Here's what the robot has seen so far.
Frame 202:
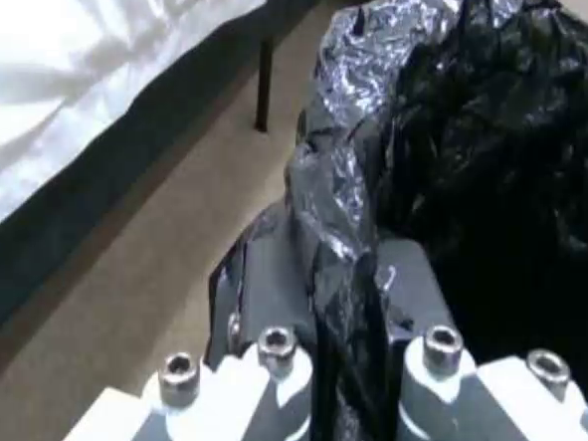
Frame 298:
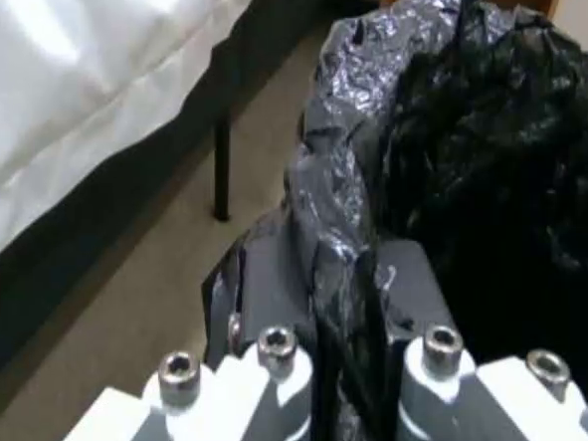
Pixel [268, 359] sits 90 mm from the camera.
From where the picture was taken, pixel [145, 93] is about 386 mm away.
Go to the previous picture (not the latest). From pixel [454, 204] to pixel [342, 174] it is 80 mm.
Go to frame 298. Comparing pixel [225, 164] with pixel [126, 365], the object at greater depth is pixel [225, 164].
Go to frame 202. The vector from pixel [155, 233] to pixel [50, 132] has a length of 484 mm.
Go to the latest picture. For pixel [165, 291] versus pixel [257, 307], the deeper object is pixel [165, 291].
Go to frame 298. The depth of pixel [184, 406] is 86 mm.
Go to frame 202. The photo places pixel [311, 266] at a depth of 102 mm.
